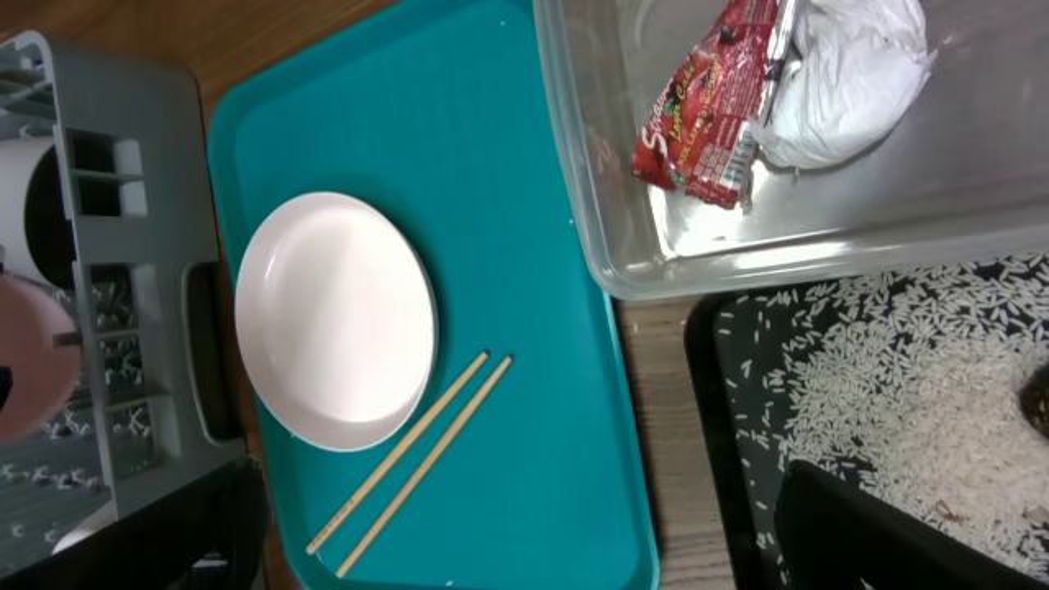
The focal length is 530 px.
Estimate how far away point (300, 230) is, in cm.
40.9
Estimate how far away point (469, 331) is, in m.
0.360
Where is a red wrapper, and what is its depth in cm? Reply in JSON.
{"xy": [694, 149], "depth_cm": 27.1}
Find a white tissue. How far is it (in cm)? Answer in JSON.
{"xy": [846, 97], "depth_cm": 22.5}
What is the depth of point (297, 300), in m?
0.420
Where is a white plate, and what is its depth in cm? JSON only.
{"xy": [336, 317], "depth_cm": 40.4}
